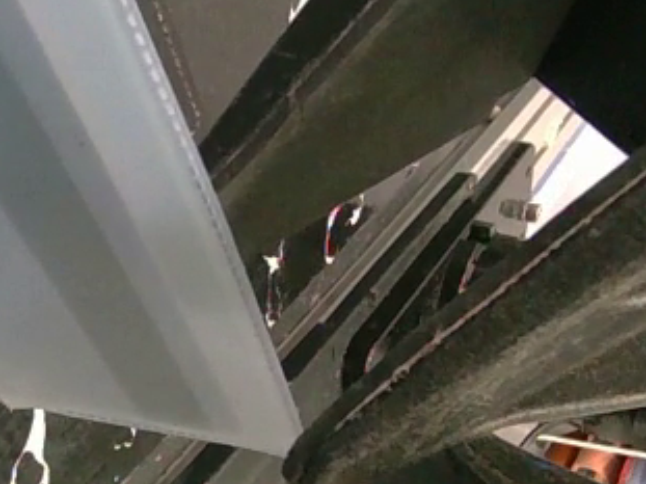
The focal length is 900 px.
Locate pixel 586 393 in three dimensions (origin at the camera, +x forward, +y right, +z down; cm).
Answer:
(11.7, 3.1, 1.9)

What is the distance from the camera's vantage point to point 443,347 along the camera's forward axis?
0.309 ft

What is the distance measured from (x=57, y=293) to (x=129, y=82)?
4.3cm

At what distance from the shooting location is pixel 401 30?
10.8cm

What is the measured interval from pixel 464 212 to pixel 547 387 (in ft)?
1.024

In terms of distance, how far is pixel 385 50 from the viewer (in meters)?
0.109

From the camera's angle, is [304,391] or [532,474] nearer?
[532,474]

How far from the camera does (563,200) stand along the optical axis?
2.022ft

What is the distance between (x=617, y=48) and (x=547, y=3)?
0.015 metres

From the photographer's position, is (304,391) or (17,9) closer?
(17,9)

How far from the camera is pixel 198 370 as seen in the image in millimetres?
118

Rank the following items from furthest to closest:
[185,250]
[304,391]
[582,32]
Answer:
[304,391], [582,32], [185,250]

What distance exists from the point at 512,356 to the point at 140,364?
5.3 centimetres

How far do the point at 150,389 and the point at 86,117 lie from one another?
2.08 inches

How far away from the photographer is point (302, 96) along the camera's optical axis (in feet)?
0.344

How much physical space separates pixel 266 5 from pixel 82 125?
0.504ft

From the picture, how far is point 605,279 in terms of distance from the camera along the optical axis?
90 millimetres

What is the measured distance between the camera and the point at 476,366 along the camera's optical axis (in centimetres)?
9.3

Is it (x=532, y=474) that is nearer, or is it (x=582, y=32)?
(x=532, y=474)

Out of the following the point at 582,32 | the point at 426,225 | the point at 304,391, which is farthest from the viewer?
the point at 426,225

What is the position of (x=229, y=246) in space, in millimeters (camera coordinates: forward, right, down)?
(98, -10, 0)

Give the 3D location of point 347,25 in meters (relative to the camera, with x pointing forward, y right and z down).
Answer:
(0.104, 0.002, -0.024)

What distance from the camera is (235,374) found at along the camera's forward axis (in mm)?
117
